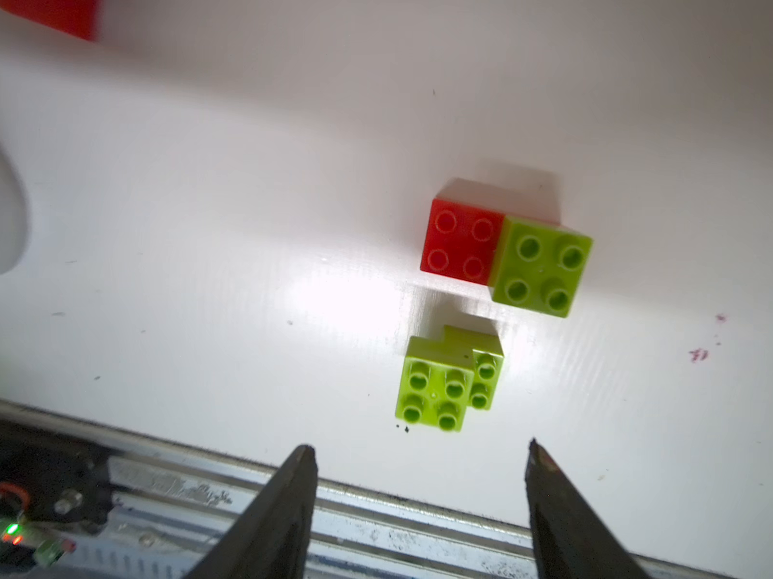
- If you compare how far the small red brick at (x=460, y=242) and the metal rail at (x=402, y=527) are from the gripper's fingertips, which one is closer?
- the small red brick
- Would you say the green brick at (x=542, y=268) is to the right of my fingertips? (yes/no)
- yes
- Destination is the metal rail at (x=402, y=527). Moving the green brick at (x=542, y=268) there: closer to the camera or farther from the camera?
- farther
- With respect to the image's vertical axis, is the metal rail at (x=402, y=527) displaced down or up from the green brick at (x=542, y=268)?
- down
